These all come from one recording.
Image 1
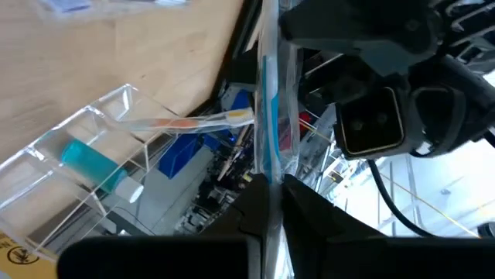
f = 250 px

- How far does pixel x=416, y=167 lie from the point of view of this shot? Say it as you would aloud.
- Three hundred thirty-nine centimetres
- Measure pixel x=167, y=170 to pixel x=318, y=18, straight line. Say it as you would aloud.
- Three hundred nineteen centimetres
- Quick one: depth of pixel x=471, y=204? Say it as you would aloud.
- Two hundred seventy-three centimetres
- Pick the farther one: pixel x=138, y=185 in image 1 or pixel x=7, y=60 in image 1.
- Pixel x=138, y=185 in image 1
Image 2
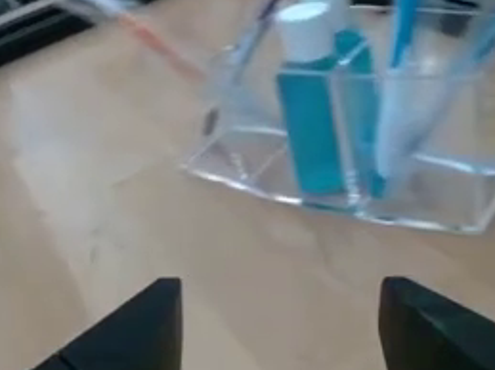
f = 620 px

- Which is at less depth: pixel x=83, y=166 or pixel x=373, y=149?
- Pixel x=373, y=149
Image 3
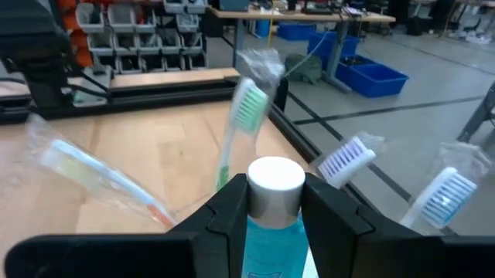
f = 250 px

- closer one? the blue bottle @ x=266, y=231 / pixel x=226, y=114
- The blue bottle @ x=266, y=231
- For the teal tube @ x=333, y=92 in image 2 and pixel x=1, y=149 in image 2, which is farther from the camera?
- Pixel x=1, y=149 in image 2
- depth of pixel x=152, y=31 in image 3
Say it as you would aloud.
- One hundred eighty-one centimetres
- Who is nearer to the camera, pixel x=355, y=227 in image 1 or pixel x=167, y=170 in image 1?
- Pixel x=355, y=227 in image 1
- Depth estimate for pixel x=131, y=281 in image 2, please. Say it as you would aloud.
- Thirty centimetres
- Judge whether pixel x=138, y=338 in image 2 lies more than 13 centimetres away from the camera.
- Nope
